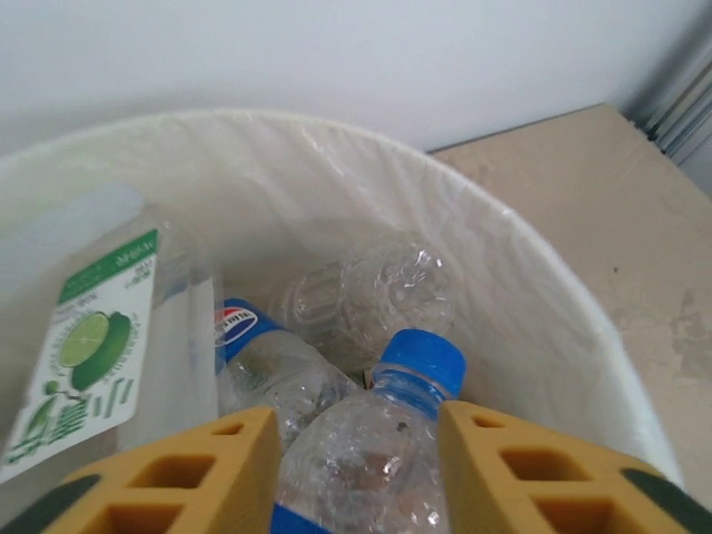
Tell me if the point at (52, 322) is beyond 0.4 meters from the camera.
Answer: No
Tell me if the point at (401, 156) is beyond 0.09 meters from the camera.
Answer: Yes
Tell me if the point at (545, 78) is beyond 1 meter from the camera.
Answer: No
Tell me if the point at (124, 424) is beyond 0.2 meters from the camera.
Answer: No
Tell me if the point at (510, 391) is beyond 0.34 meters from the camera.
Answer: No
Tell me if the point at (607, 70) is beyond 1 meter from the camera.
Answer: No
